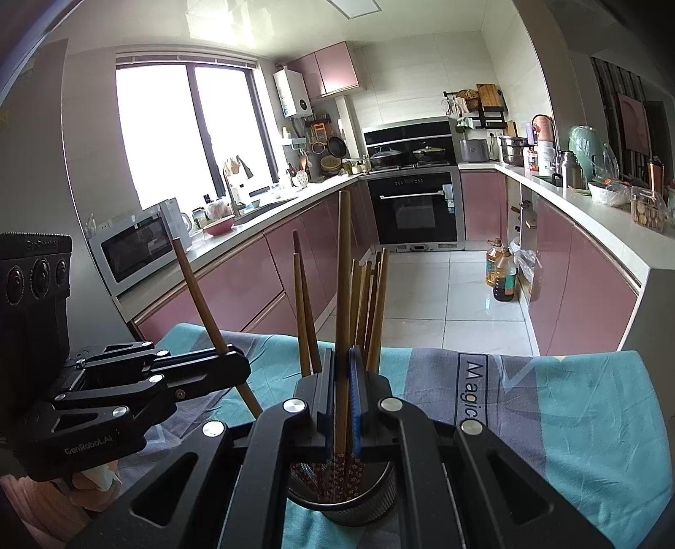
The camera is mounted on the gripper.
### When you look at this photo, can you tell me which of the two, the dark holder or the spot at pixel (305, 191), is positioned farther away from the camera that took it?
spot at pixel (305, 191)

### distance from the spot at pixel (383, 93) to the spot at pixel (392, 313), in millimetres? Number only.
2275

### Need depth of the spot at pixel (170, 429) from the camera. Measure in millimetres. Number only.
294

